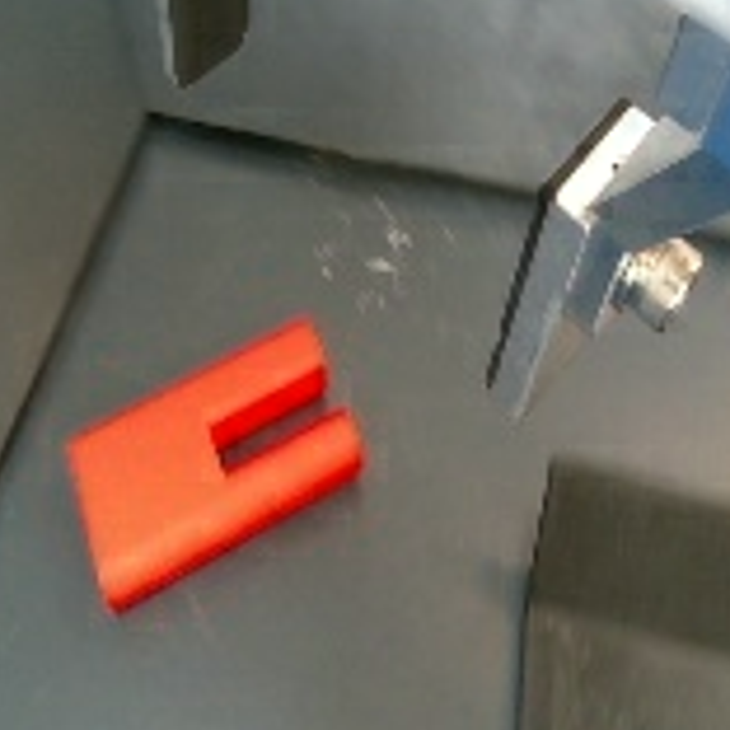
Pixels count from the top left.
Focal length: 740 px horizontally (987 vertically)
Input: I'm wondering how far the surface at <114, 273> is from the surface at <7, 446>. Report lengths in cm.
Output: about 7.6 centimetres
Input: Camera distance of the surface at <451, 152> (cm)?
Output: about 34.5 centimetres
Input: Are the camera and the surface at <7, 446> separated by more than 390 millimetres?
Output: no
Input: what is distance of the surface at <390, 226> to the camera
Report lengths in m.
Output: about 0.344 metres
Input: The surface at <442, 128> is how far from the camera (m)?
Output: about 0.344 metres
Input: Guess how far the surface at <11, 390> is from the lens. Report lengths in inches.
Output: about 11.2 inches
